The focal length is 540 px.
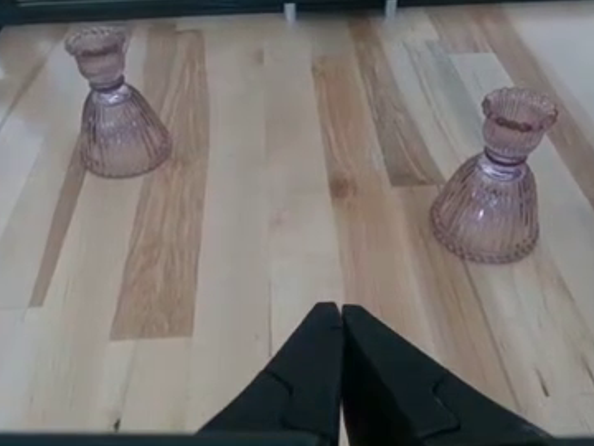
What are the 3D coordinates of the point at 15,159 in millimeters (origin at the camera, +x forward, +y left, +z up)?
(407, 215, 48)

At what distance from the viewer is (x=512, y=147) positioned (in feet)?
0.964

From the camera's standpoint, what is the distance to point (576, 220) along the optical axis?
13.87 inches

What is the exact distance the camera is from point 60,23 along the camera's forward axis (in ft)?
1.864

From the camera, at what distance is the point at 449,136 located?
0.418 metres

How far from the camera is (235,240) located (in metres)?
0.345

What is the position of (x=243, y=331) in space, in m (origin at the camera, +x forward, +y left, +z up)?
(0.296, 0.030, -0.060)

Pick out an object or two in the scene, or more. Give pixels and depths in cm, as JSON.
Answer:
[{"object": "pink holders", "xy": [495, 180], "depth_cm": 31.2}]

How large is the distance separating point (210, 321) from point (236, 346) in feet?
0.074

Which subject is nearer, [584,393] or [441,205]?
[584,393]

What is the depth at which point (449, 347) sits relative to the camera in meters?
0.287

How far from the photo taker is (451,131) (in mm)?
424

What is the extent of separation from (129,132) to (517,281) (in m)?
0.276

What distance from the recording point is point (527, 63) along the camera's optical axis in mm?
493

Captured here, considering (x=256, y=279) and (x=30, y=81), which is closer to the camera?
(x=256, y=279)

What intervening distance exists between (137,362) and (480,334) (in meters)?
0.186

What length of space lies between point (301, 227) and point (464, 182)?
10.6 centimetres
